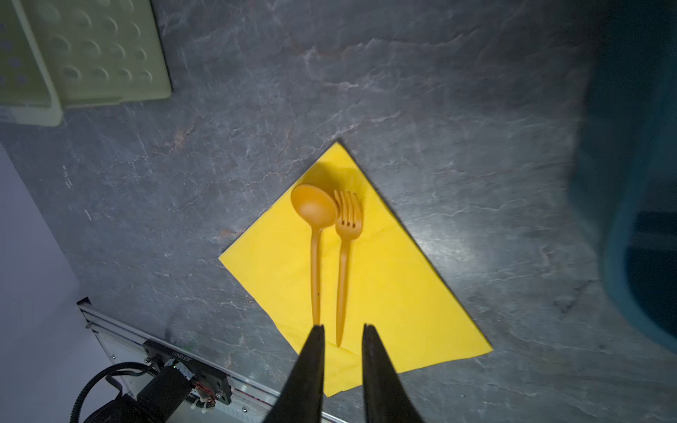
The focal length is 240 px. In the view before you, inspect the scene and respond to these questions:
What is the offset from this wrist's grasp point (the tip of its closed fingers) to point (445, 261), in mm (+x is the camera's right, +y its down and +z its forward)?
(80, -9, 88)

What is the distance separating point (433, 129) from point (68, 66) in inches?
9.03

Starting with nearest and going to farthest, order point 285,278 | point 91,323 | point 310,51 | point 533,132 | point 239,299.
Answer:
point 533,132 → point 310,51 → point 285,278 → point 239,299 → point 91,323

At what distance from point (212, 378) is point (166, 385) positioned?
71 millimetres

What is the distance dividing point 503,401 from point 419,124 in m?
0.239

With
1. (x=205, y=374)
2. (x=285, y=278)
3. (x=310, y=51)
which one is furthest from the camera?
(x=205, y=374)

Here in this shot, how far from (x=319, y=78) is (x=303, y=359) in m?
0.157

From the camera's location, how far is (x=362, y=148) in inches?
6.83

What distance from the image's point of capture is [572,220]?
0.472 ft

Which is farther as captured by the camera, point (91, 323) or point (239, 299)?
point (91, 323)

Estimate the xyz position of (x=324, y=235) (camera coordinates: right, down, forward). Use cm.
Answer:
(-1.6, 2.7, 21.2)

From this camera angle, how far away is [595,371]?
0.565 ft

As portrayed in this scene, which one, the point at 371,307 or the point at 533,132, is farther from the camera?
the point at 371,307

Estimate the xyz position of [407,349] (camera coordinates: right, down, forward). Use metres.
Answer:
(0.062, 0.130, 0.227)

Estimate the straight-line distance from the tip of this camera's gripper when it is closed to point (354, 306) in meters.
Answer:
0.144

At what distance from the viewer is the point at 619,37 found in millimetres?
105

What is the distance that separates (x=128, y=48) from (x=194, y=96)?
4.8 cm

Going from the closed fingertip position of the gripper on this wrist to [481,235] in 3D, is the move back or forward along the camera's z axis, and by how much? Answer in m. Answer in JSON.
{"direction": "forward", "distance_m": 0.071}

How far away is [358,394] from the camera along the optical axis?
282 mm

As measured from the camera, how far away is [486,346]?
19.5cm

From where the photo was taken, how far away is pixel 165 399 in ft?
1.223

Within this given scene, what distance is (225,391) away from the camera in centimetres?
39.9

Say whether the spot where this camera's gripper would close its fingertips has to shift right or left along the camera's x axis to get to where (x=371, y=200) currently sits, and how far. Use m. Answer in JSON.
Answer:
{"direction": "right", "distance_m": 0.024}

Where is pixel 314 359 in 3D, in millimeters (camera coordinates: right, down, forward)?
(-9, 45, 73)

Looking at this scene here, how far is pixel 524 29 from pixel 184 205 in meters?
0.322

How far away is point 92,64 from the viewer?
15.7cm

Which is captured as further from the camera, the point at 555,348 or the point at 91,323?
the point at 91,323
